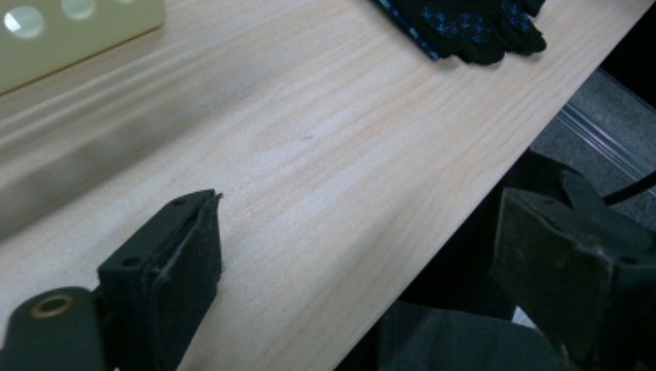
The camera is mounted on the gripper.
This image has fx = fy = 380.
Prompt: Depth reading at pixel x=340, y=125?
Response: Around 14.0cm.

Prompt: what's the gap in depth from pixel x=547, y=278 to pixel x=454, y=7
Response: Around 10.0cm.

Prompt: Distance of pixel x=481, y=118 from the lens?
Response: Around 15.8cm.

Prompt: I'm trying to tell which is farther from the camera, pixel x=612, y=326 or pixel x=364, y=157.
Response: Pixel x=364, y=157.

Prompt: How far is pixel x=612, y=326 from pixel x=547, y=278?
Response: Around 1.4cm.

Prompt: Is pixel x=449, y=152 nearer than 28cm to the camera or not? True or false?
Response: True.

